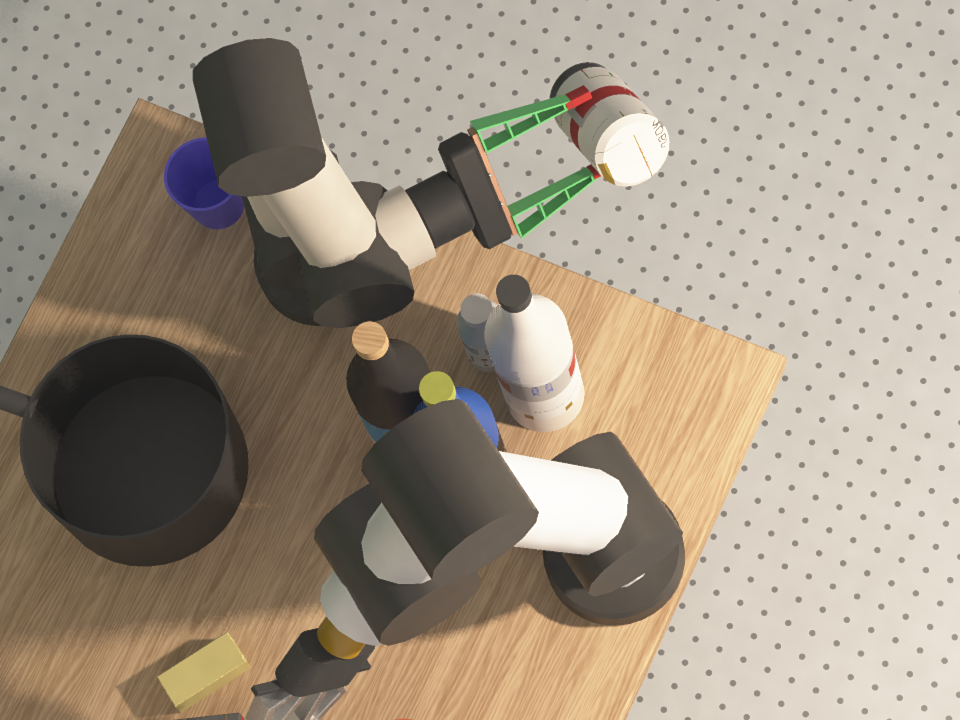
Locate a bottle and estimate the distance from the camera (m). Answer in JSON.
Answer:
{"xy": [533, 357], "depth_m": 2.800}

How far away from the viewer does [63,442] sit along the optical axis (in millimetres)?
3038

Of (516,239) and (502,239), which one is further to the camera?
(516,239)

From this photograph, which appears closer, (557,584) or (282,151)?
(282,151)

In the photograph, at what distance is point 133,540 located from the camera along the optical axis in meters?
2.89

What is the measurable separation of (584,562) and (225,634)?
1.267 ft

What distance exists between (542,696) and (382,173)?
1034mm

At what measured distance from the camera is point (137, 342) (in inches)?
116.42

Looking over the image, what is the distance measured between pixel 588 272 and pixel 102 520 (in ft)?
2.92

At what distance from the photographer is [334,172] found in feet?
9.09

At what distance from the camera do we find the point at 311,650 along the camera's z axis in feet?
8.85

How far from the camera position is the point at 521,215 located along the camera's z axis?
147.11 inches

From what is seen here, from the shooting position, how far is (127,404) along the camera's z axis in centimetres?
304.3

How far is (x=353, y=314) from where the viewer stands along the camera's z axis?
2.89m

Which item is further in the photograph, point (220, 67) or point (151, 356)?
point (151, 356)

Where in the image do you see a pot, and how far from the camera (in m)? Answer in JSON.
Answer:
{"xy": [132, 449], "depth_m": 3.028}

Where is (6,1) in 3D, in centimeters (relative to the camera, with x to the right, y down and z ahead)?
(-59.3, -44.9, 390.5)

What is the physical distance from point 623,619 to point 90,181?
3.913 ft

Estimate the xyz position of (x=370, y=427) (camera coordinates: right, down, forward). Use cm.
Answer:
(-10.1, 6.2, 287.0)
